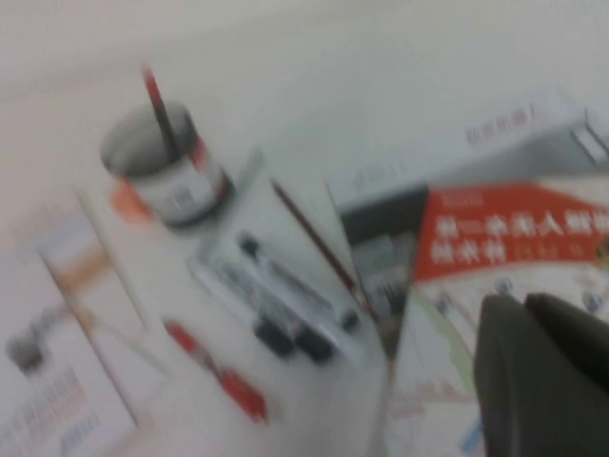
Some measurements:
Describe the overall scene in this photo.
A blurry view shows a pale tabletop scattered with pens, papers and other stationery-like items. A dark cup holding a red stick-like item stands towards the upper left, and a red and white printed cover lies on the right. A dark shape, probably part of the gripper, intrudes at the lower right.
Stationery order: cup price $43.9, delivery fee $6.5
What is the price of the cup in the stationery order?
$43.9
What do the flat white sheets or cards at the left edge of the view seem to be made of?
They seem to be made of paper or card.
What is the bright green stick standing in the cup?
The stick in the cup is red, not green.
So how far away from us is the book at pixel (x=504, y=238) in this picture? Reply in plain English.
In this image, the depth of the book at pixel (x=504, y=238) is roughly 16.0 inches.
